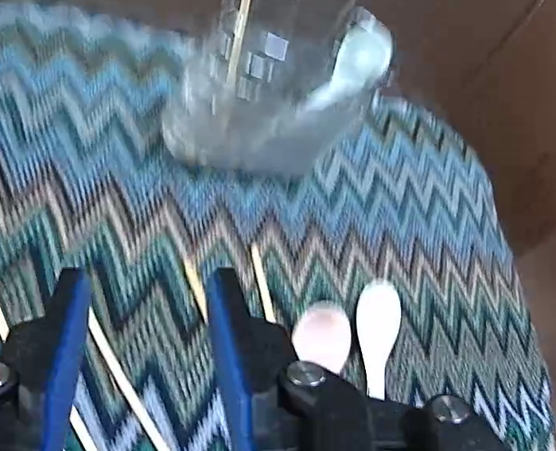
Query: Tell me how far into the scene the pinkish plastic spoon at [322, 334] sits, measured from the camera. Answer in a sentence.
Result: The camera is 33 centimetres from the pinkish plastic spoon at [322, 334].
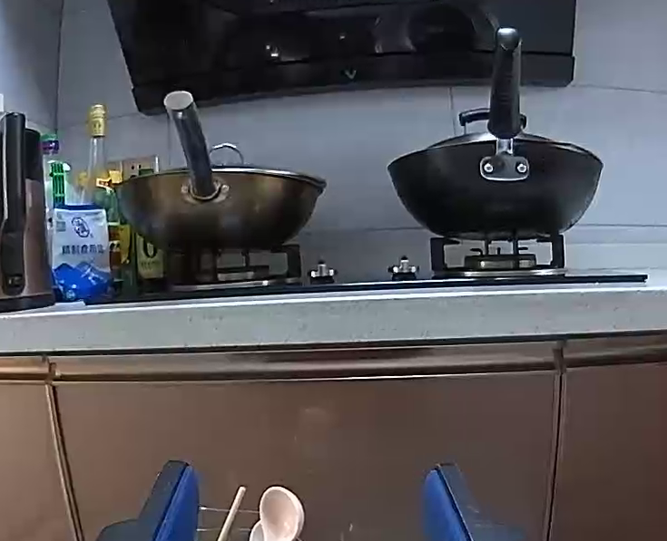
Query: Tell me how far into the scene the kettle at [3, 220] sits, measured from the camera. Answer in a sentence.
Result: The camera is 62 centimetres from the kettle at [3, 220].
